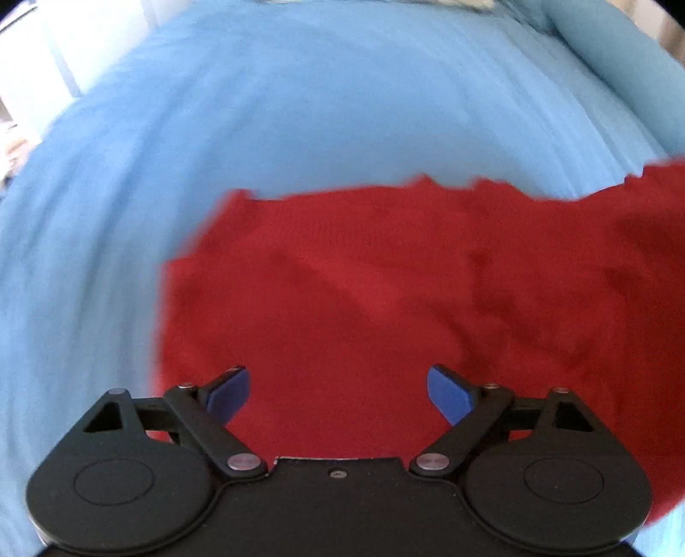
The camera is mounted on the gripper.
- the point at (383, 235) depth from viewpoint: 8.3 in
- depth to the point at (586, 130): 11.2 in
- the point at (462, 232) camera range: 8.2 in
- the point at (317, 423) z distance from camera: 6.4 in
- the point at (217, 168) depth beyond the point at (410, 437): 3.5 in
